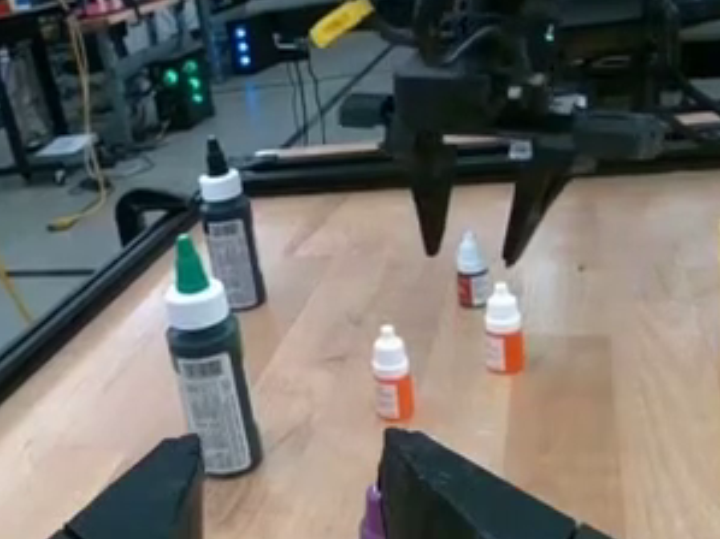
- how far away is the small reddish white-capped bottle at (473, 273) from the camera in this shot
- About 52.1 centimeters from the camera.
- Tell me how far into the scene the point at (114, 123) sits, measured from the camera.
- 402.1 centimeters from the camera.
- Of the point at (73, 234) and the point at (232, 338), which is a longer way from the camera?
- The point at (73, 234), I'd say.
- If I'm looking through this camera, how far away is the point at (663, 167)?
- Somewhere near 71.2 centimeters.
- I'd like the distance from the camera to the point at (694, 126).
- Maybe 71.5 centimeters.
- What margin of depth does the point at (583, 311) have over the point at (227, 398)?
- Roughly 13.9 centimeters.
